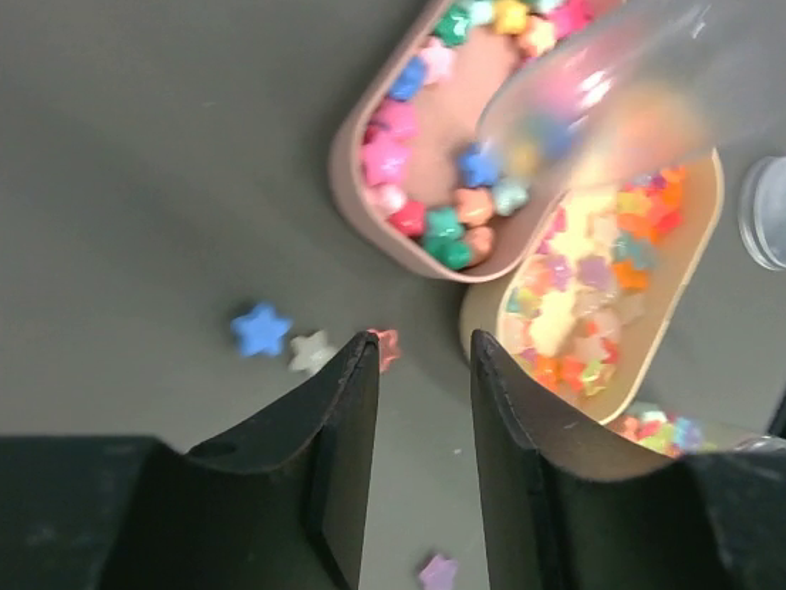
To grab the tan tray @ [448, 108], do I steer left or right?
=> Right, that's it.
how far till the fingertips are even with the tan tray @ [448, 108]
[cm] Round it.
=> 17 centimeters ahead.
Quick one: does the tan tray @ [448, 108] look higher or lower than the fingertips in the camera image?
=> The tan tray @ [448, 108] is higher in the camera image.
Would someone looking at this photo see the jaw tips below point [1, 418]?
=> No.
